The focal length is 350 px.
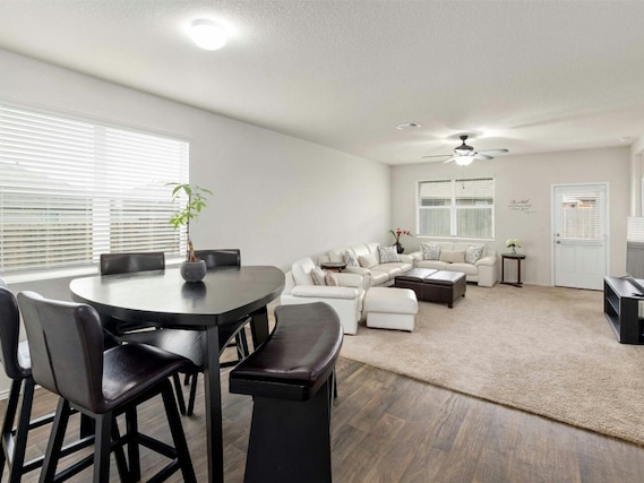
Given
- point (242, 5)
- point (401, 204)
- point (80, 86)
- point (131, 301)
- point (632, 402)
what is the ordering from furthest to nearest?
point (401, 204), point (80, 86), point (632, 402), point (242, 5), point (131, 301)

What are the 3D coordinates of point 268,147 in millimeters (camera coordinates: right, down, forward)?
(-720, -1276, 4832)

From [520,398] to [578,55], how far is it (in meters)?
2.52

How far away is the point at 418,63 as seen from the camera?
2722 mm

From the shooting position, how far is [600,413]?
7.63 feet

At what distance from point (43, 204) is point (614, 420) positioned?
434cm

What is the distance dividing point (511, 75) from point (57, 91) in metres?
3.66

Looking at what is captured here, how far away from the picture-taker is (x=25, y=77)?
105 inches

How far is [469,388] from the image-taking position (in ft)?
8.82

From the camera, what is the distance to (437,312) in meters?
4.79

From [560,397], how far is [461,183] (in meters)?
5.68

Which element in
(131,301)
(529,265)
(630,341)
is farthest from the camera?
(529,265)

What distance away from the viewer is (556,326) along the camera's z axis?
13.8 ft

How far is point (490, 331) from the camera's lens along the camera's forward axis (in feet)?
13.2

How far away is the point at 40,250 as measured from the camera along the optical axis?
2.81m

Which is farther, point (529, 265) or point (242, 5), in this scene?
point (529, 265)

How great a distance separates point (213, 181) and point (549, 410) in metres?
3.73

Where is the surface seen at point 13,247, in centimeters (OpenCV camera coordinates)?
(-230, 4, 268)

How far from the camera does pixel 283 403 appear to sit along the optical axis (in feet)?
4.74

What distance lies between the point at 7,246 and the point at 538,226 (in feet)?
24.8

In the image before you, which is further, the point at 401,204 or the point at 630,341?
the point at 401,204

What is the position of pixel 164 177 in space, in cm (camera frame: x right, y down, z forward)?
(-161, -66, 365)

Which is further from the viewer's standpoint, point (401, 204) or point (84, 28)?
point (401, 204)
